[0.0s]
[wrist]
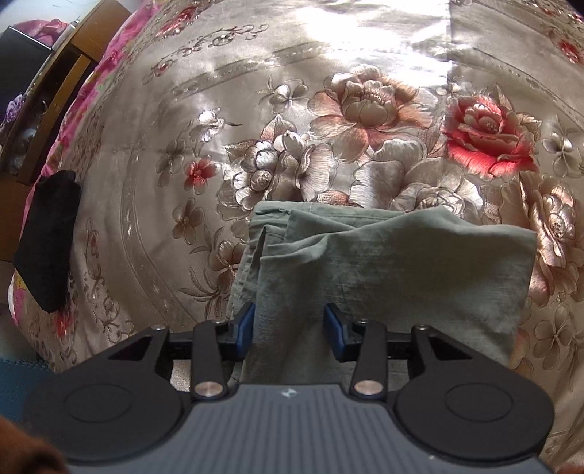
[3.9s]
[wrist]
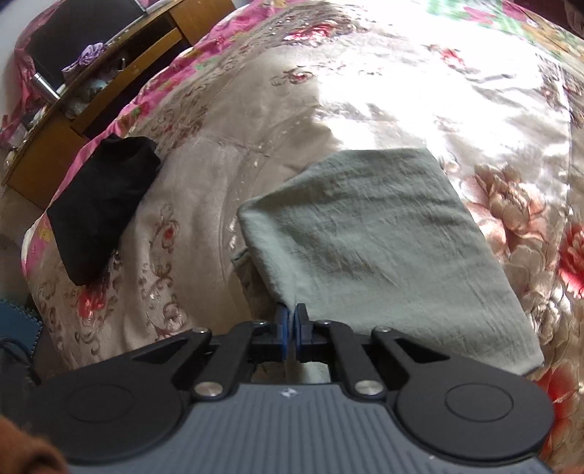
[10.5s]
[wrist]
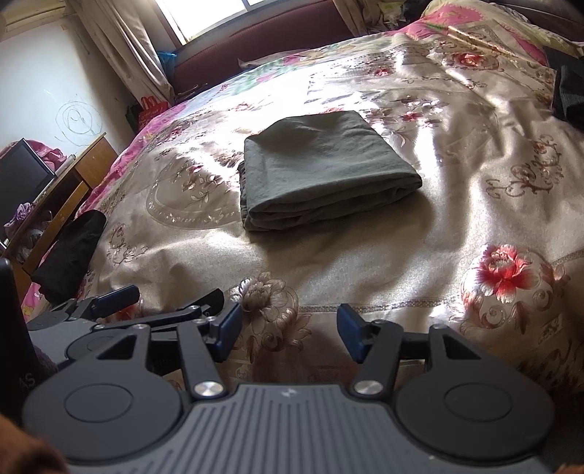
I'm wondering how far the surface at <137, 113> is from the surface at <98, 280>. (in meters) 2.457
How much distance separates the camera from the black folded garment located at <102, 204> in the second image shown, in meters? 0.342
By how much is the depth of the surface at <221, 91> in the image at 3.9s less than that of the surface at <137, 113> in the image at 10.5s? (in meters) 1.736
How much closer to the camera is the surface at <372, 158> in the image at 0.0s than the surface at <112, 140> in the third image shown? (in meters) 1.759
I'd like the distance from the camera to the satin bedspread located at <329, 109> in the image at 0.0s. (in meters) 0.226
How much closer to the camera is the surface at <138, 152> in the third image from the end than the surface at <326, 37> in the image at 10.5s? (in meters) 1.390
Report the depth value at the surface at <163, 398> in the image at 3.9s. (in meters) 0.049
